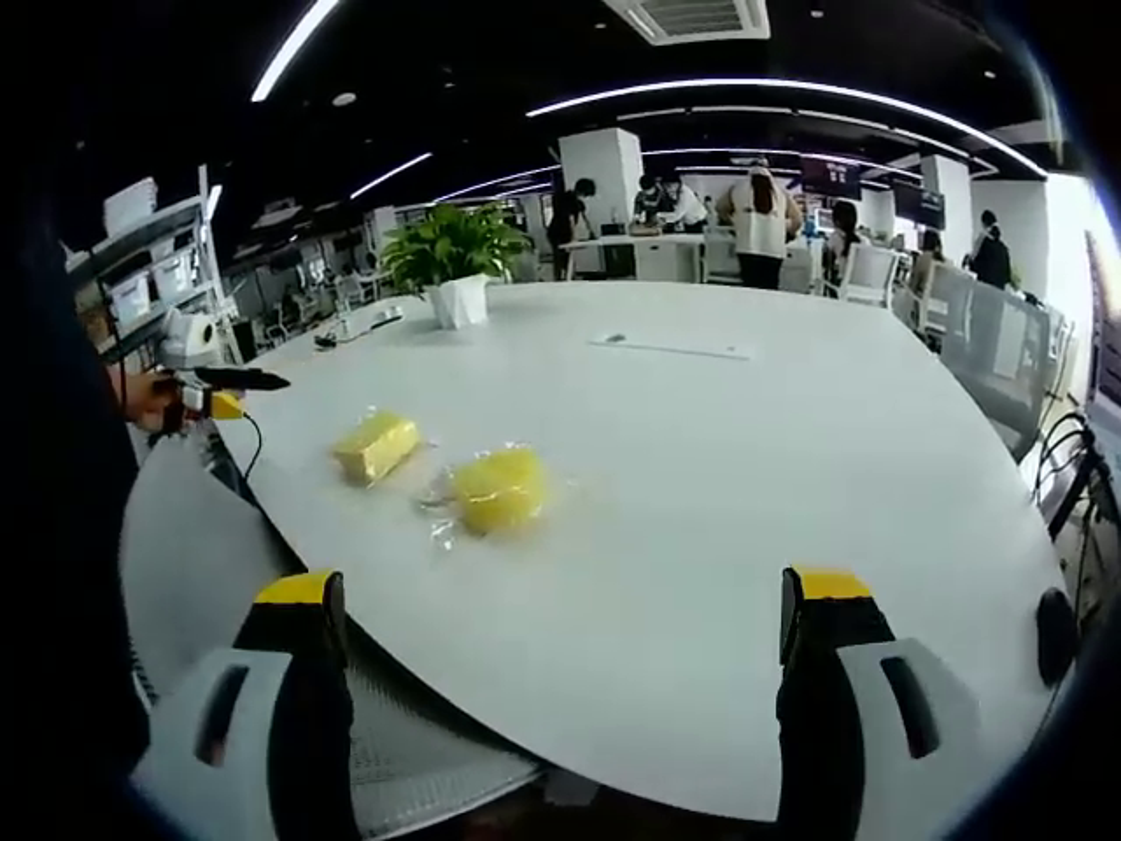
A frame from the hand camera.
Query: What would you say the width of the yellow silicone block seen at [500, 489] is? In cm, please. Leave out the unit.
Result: 7.9
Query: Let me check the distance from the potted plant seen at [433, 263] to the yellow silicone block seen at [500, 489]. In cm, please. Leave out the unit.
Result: 71.1
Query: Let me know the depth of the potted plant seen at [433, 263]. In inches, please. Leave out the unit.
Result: 31.6
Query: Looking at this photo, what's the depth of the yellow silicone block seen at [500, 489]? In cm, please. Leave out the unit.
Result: 29.8
